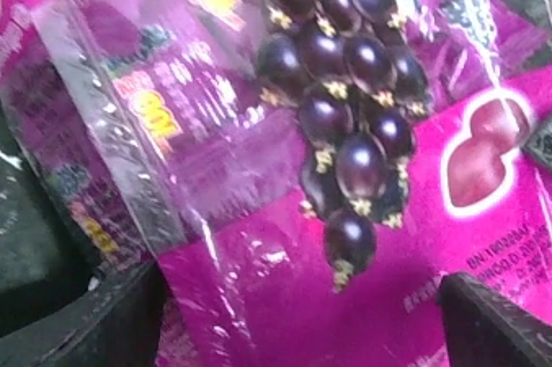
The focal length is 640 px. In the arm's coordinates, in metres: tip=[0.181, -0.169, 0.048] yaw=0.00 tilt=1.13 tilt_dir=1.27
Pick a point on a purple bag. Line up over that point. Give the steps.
Purple bag: pixel (307, 39)
Going straight down, the gripper lands at: (304, 287)
Gap right in the image ≈ -0.012 m
Gap up in the image ≈ 0.051 m
Image right, in the arm's axes = (cos(yaw), sin(yaw)) = (cos(0.00), sin(0.00)) = (1.000, 0.000)
Image up, in the arm's axes = (-sin(yaw), cos(yaw)) = (0.000, 1.000)
Move = gap right × image right + gap up × image up = -0.012 × (1.000, 0.000) + 0.051 × (0.000, 1.000) = (-0.012, 0.051) m
New position = tip + move = (0.181, -0.169) + (-0.012, 0.051) = (0.169, -0.118) m
Distance to move = √((-0.012)² + 0.051²) = 0.052 m
Lined up before the move (within 0.02 m)? 0.052 ≥ 0.02, so no
